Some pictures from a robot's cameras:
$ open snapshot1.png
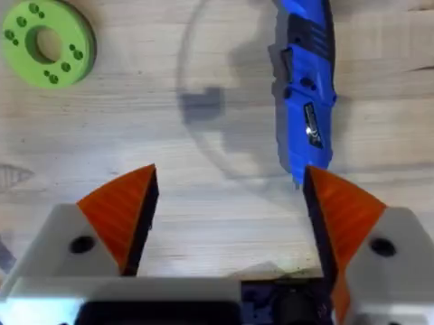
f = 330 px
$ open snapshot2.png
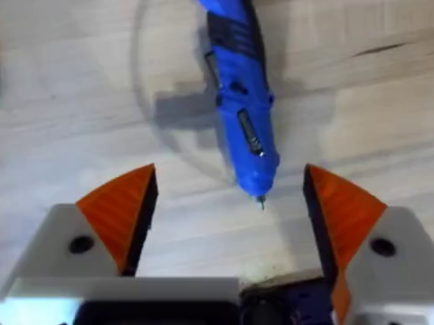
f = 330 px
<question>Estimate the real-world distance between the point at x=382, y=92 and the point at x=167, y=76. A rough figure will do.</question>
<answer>The distance from the point at x=382, y=92 to the point at x=167, y=76 is 23 cm.</answer>
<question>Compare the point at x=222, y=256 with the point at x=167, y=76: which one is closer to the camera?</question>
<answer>Of the point at x=222, y=256 and the point at x=167, y=76, the one in front from the camera's view is the point at x=167, y=76.</answer>
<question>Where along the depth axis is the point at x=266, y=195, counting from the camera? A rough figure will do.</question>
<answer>The distance from the camera to the point at x=266, y=195 is 38 cm.</answer>
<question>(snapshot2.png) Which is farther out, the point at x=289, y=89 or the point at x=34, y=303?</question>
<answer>Between the point at x=289, y=89 and the point at x=34, y=303, the object deeper in the scene is the point at x=289, y=89.</answer>
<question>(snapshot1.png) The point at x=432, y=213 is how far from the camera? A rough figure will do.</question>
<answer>From the look of it, the point at x=432, y=213 is 42 cm from the camera.</answer>
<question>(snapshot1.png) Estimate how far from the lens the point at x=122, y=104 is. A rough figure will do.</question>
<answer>The depth of the point at x=122, y=104 is 38 cm.</answer>
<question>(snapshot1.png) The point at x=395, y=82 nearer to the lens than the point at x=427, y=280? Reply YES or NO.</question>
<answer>NO</answer>
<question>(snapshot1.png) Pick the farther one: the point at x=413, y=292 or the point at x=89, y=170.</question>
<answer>Seen from the camera, of the point at x=413, y=292 and the point at x=89, y=170 the further one is the point at x=89, y=170.</answer>
